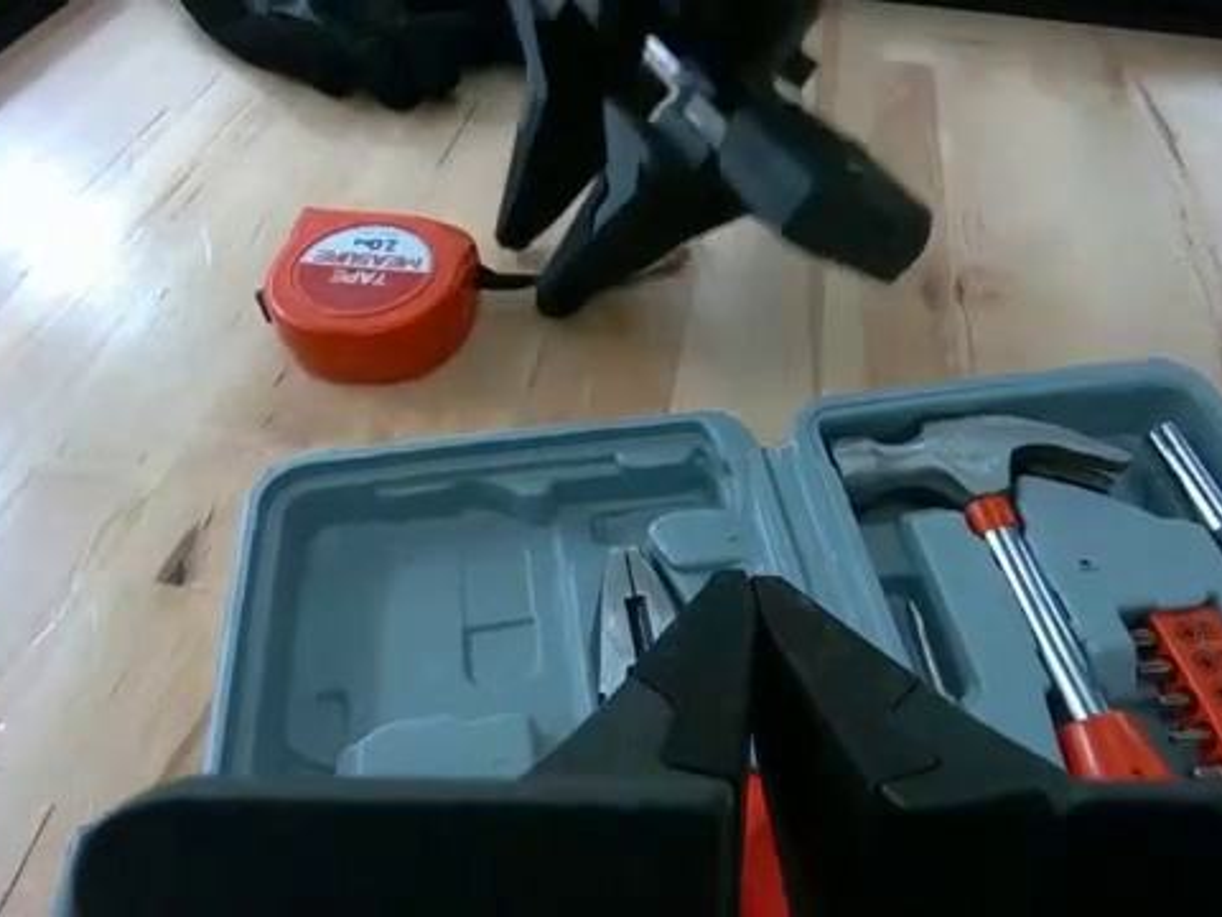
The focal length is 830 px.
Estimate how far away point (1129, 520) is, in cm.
21.6
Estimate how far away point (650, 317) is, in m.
0.268
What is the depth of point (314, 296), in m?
0.236
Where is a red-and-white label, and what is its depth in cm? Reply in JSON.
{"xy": [367, 266], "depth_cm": 24.4}
